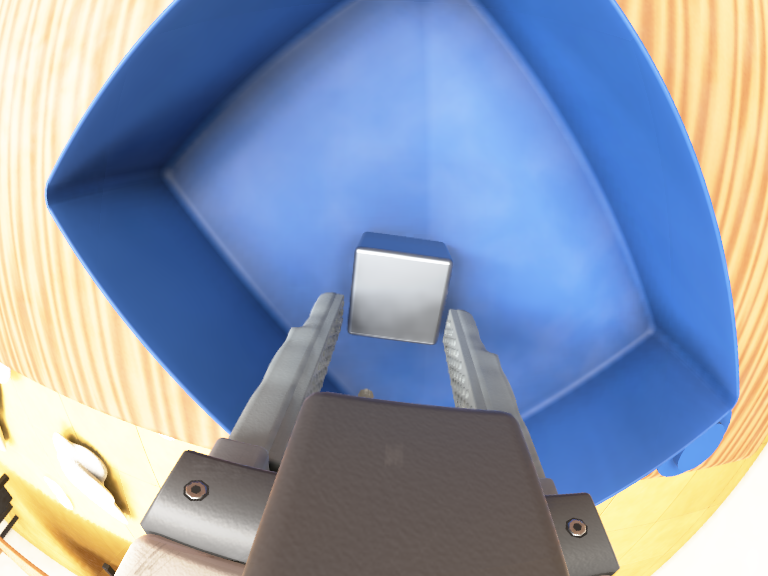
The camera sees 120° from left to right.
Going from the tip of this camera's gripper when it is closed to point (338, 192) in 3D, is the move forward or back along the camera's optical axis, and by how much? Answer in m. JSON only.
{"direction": "forward", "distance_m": 0.031}

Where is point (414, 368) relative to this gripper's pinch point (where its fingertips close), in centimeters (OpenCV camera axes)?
(1.5, 4.0, 7.0)

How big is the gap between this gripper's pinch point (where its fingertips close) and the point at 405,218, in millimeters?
64

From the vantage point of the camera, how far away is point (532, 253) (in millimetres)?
206

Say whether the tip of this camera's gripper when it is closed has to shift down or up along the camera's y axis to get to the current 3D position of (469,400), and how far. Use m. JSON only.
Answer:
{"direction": "down", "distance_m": 0.021}

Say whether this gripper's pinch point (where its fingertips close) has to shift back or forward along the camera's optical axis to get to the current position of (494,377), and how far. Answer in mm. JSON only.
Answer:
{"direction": "back", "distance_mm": 55}

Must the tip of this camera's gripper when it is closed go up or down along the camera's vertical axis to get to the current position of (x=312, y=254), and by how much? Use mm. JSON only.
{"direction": "up", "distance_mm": 34}

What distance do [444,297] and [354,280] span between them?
1.76 inches

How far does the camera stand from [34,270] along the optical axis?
0.233 metres

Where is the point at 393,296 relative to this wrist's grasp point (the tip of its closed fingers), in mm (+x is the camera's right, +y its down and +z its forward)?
(0, -10, 10)

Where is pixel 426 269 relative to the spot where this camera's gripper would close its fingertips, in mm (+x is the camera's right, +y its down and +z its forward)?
(15, -23, 4)

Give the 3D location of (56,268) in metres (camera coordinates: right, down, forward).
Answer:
(-0.289, -0.017, 0.231)

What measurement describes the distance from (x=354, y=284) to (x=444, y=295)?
1.74 inches

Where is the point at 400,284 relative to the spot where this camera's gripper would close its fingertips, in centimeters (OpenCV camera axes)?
(0.3, -1.5, 0.8)

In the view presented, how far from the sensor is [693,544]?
163.4 cm

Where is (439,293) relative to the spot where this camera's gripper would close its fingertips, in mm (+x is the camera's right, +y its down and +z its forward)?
(22, -11, 8)

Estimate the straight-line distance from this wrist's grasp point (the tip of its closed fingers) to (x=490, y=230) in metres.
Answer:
0.081

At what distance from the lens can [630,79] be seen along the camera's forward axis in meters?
0.098

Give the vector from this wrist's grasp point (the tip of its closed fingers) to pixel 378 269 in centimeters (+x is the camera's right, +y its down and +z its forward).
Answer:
(-0.8, -2.3, 0.6)

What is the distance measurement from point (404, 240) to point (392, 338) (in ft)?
0.171
